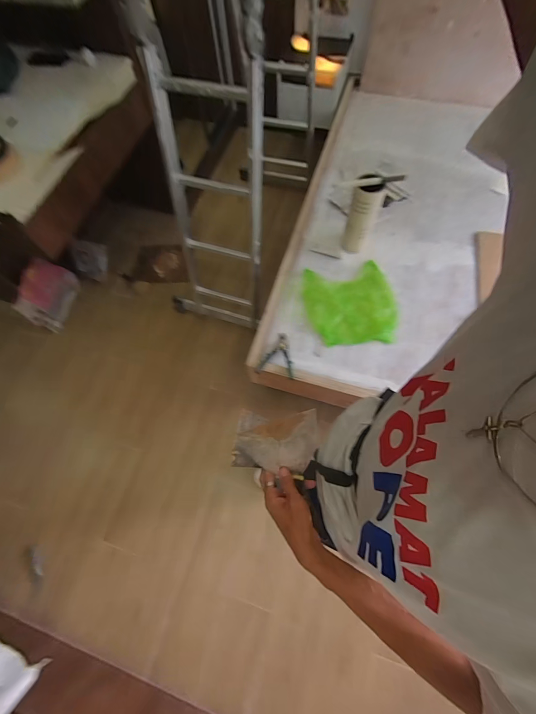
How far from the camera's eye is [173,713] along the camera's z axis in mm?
953

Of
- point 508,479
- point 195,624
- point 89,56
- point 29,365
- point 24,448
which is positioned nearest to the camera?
point 508,479

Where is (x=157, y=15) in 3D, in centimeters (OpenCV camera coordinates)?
(-61.4, -189.8, 172.3)

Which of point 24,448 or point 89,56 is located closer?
point 89,56

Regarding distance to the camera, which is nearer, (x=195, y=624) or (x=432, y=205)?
(x=195, y=624)

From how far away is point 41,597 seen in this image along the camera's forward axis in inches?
47.07

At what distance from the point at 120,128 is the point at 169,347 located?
3.241 ft

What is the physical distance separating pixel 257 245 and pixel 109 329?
101.1cm

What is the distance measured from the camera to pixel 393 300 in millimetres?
1330

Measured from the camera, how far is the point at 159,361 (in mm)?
1581

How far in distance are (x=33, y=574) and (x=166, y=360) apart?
109.9 cm

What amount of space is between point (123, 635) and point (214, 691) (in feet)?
1.31

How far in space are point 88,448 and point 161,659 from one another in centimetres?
91.8

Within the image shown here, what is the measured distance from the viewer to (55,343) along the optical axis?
1.67 meters

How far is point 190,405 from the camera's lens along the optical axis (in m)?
1.52

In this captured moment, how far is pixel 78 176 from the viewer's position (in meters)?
1.48

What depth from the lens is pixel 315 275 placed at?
52.36 inches

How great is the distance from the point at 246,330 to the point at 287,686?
4.820 feet

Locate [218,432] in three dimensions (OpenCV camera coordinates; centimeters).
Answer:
(-25.3, 38.6, 147.7)

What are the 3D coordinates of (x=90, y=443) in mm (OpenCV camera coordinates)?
(-880, 435, 1447)

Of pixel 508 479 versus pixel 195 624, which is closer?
pixel 508 479

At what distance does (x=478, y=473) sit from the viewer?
0.661 ft

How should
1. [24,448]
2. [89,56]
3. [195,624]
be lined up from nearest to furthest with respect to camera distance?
[195,624] → [89,56] → [24,448]
